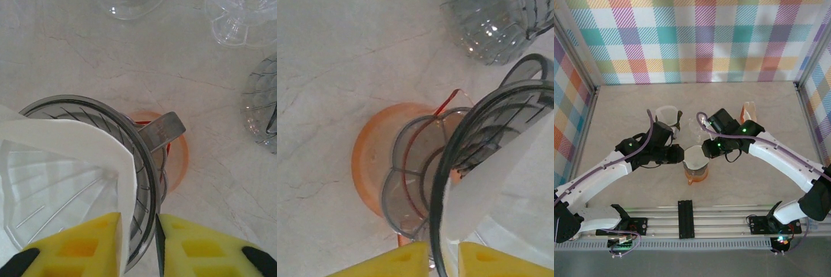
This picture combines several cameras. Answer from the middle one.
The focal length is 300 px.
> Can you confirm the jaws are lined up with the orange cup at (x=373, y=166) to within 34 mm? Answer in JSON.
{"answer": false}
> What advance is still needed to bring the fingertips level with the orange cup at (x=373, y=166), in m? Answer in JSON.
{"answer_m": 0.150}
